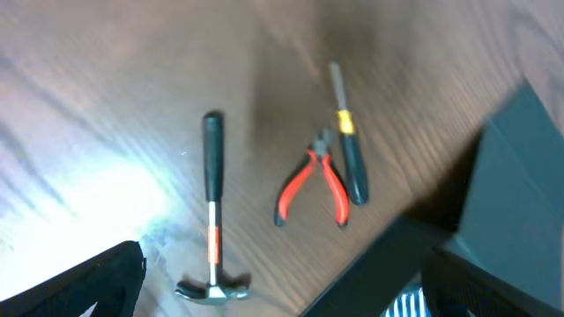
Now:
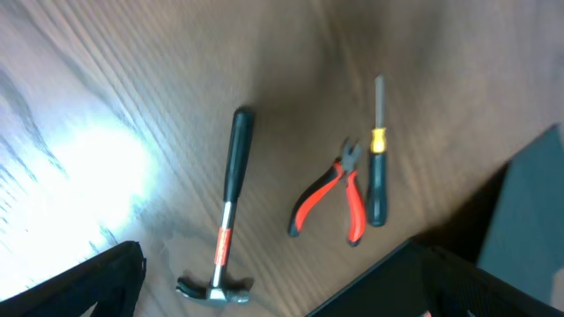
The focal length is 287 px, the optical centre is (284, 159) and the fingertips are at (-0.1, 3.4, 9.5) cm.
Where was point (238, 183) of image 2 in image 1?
[218, 183]
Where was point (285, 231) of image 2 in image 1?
[272, 222]
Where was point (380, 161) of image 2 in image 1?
[351, 141]
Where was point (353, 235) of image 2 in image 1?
[340, 217]
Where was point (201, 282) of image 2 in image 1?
[200, 283]
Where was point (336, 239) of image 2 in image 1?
[324, 223]
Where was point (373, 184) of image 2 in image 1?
[349, 164]
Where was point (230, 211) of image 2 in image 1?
[215, 210]
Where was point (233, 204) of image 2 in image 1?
[217, 203]
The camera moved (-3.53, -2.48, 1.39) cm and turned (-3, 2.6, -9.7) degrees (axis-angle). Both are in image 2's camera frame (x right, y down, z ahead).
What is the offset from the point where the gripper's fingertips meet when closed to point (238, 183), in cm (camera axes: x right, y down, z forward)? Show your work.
In image 1: (218, 183)
Lens distortion: small
Without the rotation = (218, 183) rotated by (3, -2.6, 9.7) degrees = (202, 156)
Disparity in x = 202 − 238 = -36 px
Pixels from centre = 202 − 284 = -82 px
Depth = (focal length × move right − pixels from centre × move ahead) ÷ disparity = (287 × (-3.53) − (-82) × 1.39) ÷ (-36) = (-1013.11 − (-113.98)) ÷ (-36) = -899.13 ÷ (-36) = 25.0 cm
Right of the camera = (x − centre x) × depth ÷ focal length = (238 − 284) × 25.0 ÷ 287 = -4.0 cm
Down from the camera = (y − centre y) × depth ÷ focal length = (183 − 159) × 25.0 ÷ 287 = 2.1 cm
Offset = (right, down, depth) − fingertips = (-4.0, 2.1, 25.0) − (-0.1, 3.4, 9.5) = (-3.9, -1.3, 15.5) cm
Would closing now pinch that exact spot? no
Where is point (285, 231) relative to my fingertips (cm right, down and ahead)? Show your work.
In image 1: (272, 222)
Lens distortion: small
Without the rotation = (272, 222) rotated by (3, -2.6, 9.7) degrees = (250, 203)
Disparity in x = 250 − 285 = -35 px
Pixels from centre = 250 − 284 = -34 px
Depth = (focal length × move right − pixels from centre × move ahead) ÷ disparity = (287 × (-3.53) − (-34) × 1.39) ÷ (-35) = (-1013.11 − (-47.26)) ÷ (-35) = -965.85 ÷ (-35) = 27.6 cm
Right of the camera = (x − centre x) × depth ÷ focal length = (285 − 284) × 27.6 ÷ 287 = 0.1 cm
Down from the camera = (y − centre y) × depth ÷ focal length = (231 − 159) × 27.6 ÷ 287 = 6.9 cm
Offset = (right, down, depth) − fingertips = (0.1, 6.9, 27.6) − (-0.1, 3.4, 9.5) = (0.2, 3.5, 18.1) cm
Would closing now pinch that exact spot? no
